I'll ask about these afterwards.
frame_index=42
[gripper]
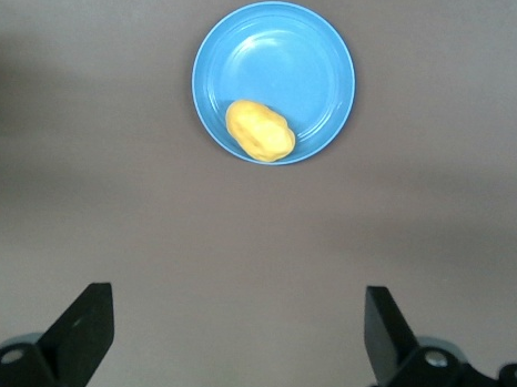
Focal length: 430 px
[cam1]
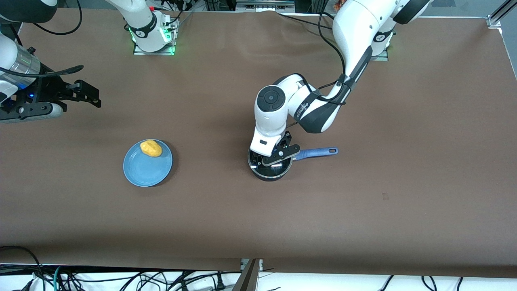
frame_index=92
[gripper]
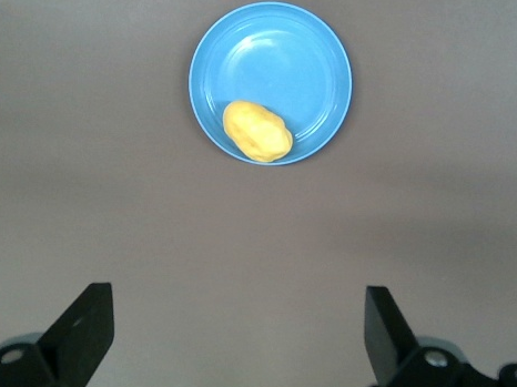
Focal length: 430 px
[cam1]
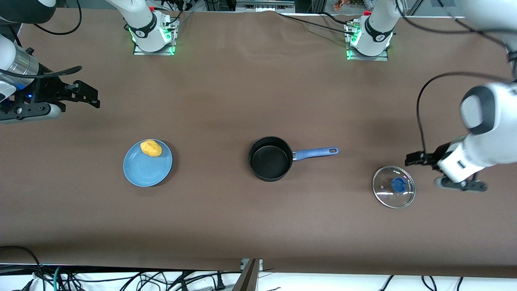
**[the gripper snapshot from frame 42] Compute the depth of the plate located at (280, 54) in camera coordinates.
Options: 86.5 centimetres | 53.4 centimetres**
53.4 centimetres

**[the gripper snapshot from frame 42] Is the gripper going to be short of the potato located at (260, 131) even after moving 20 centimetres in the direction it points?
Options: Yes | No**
Yes

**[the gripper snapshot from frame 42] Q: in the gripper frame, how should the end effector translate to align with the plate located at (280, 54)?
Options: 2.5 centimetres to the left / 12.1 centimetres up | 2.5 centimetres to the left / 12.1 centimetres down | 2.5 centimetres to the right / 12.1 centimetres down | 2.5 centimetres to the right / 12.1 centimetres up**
2.5 centimetres to the right / 12.1 centimetres up

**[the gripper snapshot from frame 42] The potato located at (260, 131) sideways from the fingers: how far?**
0.1 centimetres to the right

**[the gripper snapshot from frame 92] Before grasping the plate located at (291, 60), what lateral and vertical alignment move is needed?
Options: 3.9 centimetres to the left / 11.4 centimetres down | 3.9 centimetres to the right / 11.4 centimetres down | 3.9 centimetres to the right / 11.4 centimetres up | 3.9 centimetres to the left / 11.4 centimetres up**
3.9 centimetres to the right / 11.4 centimetres up

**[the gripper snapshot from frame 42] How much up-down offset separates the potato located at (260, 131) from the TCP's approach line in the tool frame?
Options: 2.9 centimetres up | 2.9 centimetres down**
2.9 centimetres up

